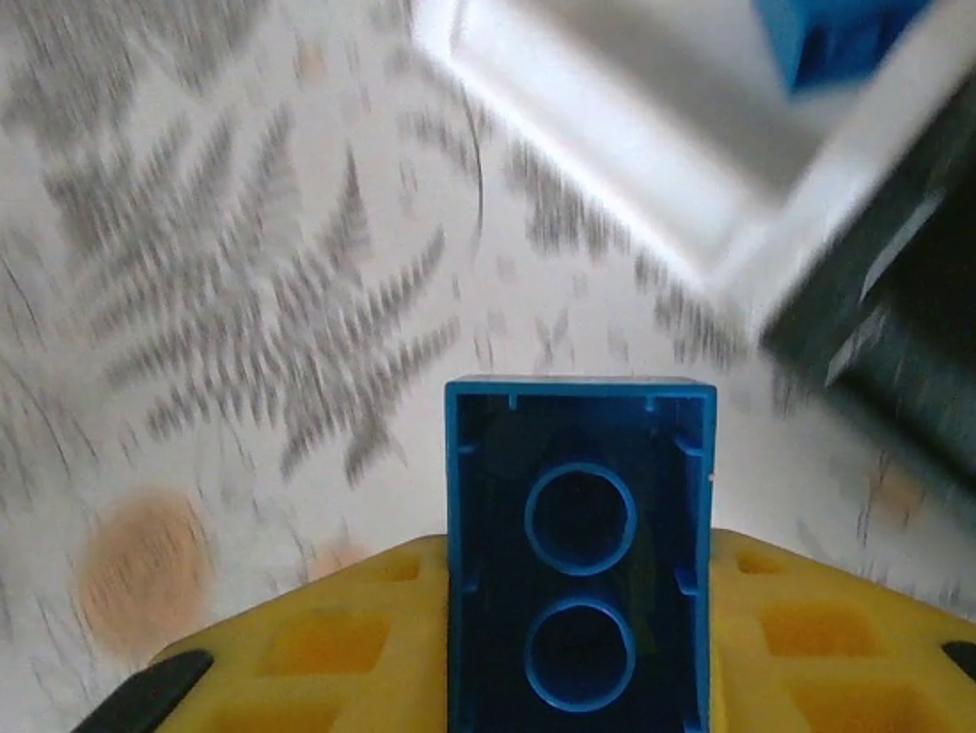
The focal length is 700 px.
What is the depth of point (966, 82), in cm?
10.4
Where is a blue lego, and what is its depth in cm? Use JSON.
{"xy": [579, 480], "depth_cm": 9.1}
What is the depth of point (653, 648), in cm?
8.8
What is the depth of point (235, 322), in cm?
20.3
